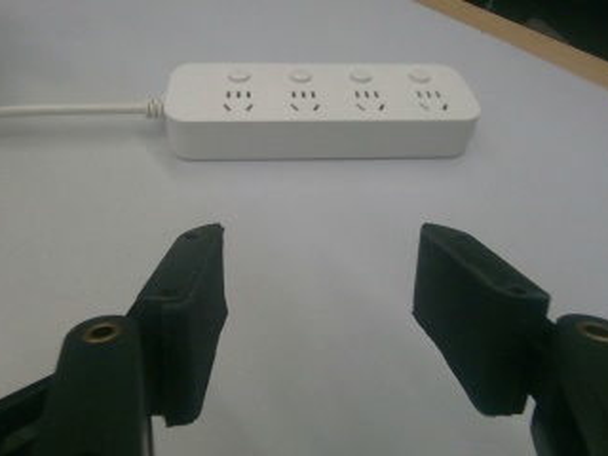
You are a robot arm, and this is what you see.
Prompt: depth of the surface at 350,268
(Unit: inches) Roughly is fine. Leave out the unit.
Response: 9

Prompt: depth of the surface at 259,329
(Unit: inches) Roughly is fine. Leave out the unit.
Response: 8

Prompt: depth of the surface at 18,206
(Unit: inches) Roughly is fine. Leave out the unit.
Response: 9

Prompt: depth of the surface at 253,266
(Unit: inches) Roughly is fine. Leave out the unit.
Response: 9

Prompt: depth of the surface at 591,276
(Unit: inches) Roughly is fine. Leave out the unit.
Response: 9

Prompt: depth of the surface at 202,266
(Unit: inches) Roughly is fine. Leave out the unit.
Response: 3

